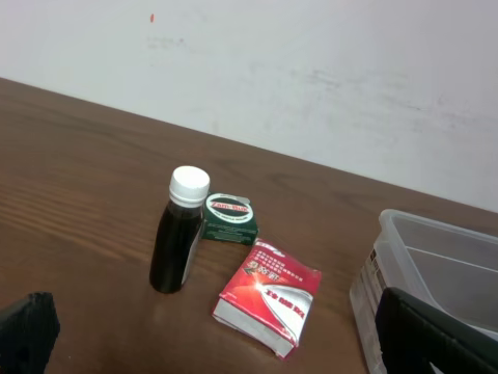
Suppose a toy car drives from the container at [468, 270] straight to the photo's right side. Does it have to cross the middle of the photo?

no

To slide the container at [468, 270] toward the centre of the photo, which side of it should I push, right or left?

right

